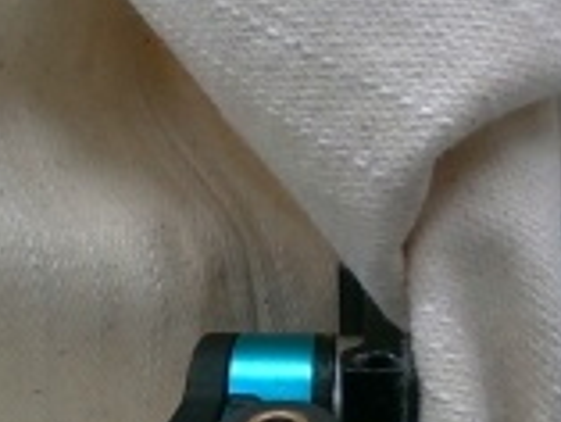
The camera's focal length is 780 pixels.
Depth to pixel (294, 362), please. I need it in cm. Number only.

8.7

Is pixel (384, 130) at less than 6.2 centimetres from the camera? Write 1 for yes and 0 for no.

0

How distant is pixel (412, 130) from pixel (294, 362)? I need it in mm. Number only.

29

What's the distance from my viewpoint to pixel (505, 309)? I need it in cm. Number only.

8.3

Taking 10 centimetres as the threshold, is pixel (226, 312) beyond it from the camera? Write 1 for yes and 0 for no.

1

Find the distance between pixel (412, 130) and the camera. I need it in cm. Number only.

8.3

